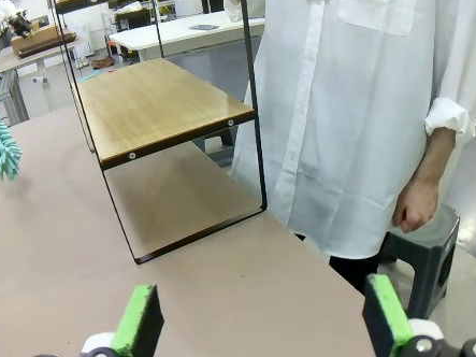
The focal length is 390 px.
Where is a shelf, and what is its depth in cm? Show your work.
Position in the image: (161, 104)
Edges: (88, 124), (213, 85)
Size in the image = √((213 − 88)² + (124 − 85)²) = 131 px
True size ≈ 19.5 cm
Distance = focal length × true size ÷ size in the image = 390 × 19.5 ÷ 131 = 58.1 cm
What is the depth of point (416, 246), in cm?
107.4
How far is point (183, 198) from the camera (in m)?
0.62
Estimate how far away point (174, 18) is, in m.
5.33
